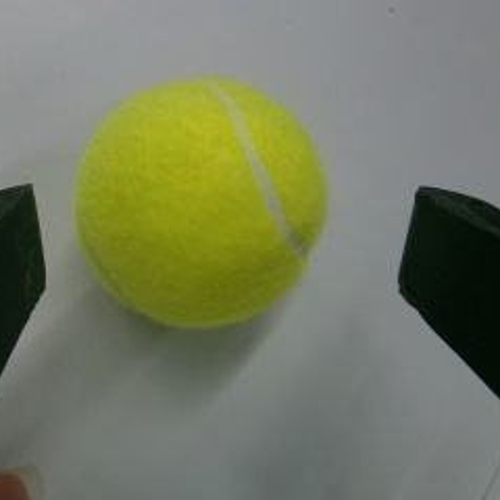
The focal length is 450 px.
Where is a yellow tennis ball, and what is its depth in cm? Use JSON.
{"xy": [201, 198], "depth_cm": 9.8}
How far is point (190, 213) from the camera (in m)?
0.098
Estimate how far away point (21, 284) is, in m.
0.091
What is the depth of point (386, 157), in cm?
19.4
